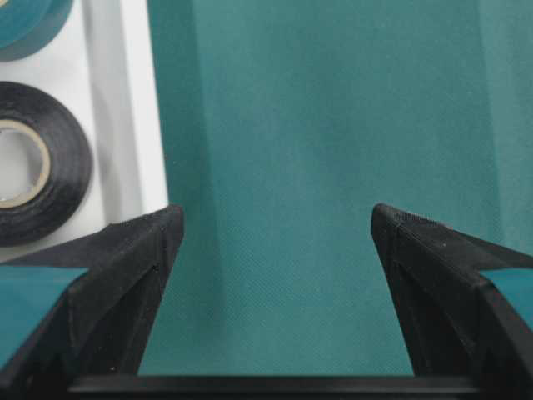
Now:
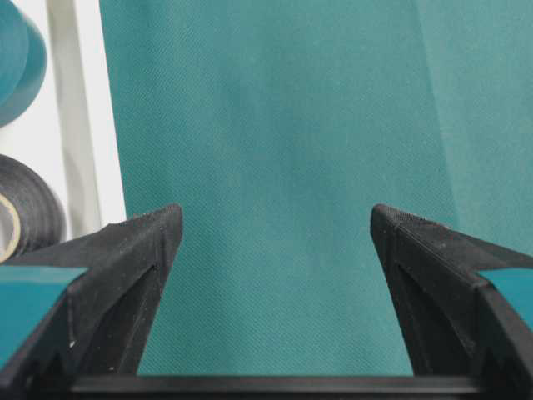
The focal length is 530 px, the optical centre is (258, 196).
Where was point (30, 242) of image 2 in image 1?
[59, 179]
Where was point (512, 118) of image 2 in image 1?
out of view
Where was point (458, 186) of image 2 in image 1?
[502, 140]
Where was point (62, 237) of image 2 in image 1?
[92, 174]
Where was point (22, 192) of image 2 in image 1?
[51, 126]
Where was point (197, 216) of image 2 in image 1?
[230, 159]
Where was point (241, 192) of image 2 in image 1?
[277, 136]
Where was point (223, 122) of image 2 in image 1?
[260, 62]
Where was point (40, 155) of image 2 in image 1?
[67, 88]
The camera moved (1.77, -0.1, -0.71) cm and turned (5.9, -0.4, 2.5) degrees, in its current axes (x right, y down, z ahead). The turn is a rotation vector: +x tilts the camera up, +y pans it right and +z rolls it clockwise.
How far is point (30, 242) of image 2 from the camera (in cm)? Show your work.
Match in image 1: (59, 179)
Lens distortion: small
Corrected for the turn = (59, 179) rotated by (-5.9, 0.4, -2.5) degrees = (63, 242)
Disparity in x = 63 − 30 = 33 px
Pixels from centre = 63 − 258 = -195 px
Depth = (focal length × move right − pixels from centre × move ahead) ÷ disparity = (530 × 1.77 − (-195) × (-0.71)) ÷ 33 = (938.1 − 138.45) ÷ 33 = 799.65 ÷ 33 = 24.2 cm
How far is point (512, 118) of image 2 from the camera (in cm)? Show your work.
Match in image 1: out of view, so can't triangulate
Depth ≈ 24.7 cm
